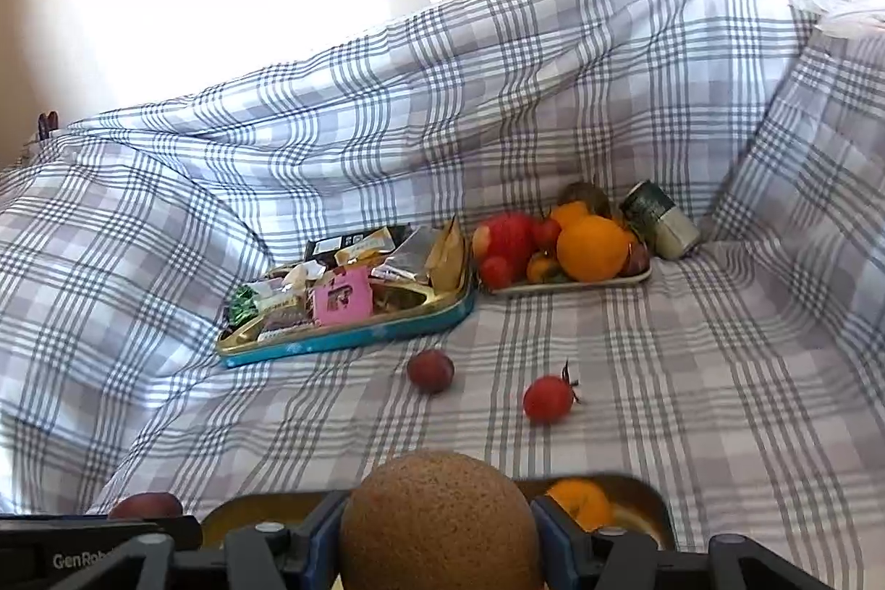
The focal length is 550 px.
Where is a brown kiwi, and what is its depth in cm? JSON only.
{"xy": [436, 539], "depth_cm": 10.4}
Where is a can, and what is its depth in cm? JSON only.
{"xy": [657, 219], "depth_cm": 57.3}
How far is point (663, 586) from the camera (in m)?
0.08
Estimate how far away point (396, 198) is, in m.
0.70
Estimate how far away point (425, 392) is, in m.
0.47
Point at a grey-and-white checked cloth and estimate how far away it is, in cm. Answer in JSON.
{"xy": [806, 383], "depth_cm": 35.3}
